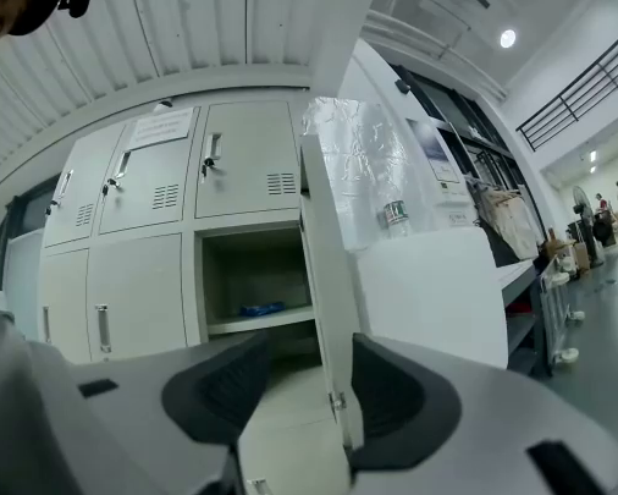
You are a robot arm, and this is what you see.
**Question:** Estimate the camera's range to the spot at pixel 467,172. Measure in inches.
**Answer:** 71.8 in.

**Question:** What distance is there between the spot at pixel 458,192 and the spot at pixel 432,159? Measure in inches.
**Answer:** 13.2 in.

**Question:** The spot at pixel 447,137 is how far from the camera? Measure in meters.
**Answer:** 1.932 m.

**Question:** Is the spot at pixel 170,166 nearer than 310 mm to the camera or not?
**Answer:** No.

